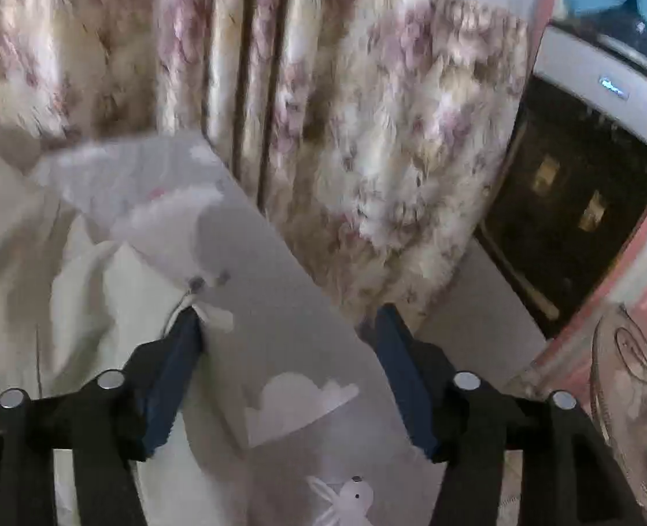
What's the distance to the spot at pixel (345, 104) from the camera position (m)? Approximately 0.593 m
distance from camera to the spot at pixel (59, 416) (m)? Approximately 0.061 m
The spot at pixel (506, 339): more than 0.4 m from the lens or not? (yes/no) Yes
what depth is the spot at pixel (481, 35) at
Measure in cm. Approximately 48.5 cm
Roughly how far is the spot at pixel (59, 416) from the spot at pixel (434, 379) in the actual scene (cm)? Approximately 9.1 cm
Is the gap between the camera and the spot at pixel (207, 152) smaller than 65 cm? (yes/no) Yes
